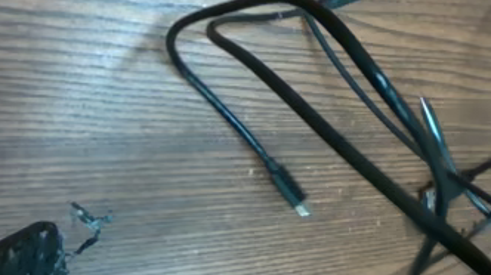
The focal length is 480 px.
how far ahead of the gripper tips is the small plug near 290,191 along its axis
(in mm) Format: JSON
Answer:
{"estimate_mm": 151}
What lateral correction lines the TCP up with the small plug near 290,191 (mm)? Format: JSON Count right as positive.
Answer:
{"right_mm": -7}
